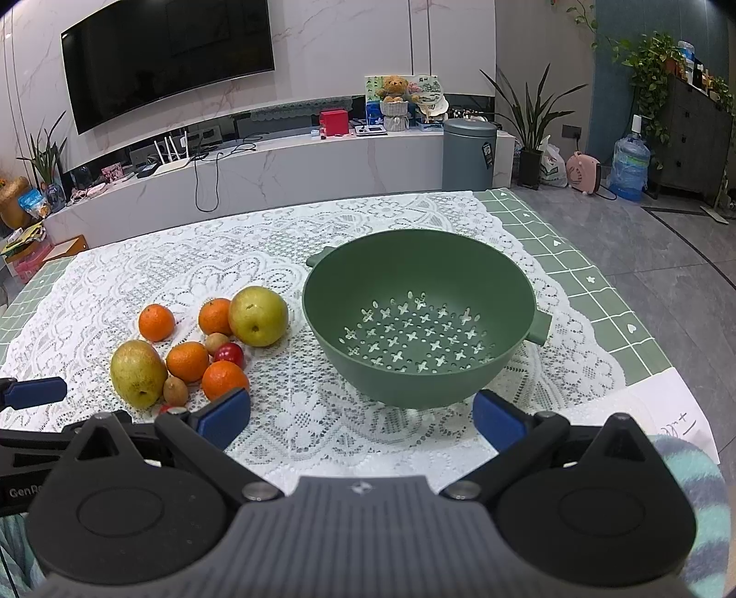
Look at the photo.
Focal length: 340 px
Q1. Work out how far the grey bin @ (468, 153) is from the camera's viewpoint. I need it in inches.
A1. 53.7 in.

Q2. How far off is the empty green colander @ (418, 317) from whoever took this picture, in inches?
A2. 14.8 in.

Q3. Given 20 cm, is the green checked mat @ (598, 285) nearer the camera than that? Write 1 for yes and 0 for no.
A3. 0

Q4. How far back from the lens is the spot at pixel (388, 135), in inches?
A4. 59.8 in.

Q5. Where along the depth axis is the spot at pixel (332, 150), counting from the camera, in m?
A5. 1.517 m.

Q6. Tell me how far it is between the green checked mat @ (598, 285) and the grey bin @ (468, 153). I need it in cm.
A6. 117.4 cm.

